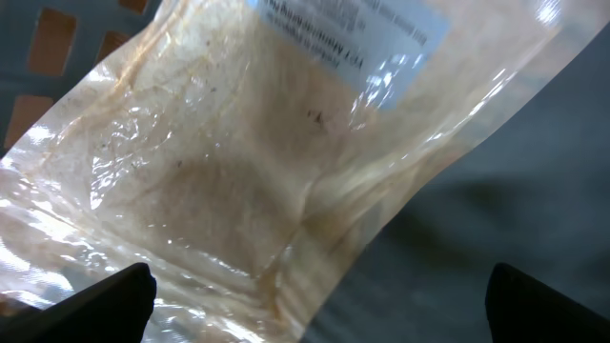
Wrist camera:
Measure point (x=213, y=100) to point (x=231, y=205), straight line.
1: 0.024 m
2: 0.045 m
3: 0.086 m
2
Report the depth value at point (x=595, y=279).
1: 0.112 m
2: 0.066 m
1
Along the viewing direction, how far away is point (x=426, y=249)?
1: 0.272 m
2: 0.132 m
2
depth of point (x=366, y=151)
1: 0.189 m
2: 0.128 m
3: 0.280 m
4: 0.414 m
2
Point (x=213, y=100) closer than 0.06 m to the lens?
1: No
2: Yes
1
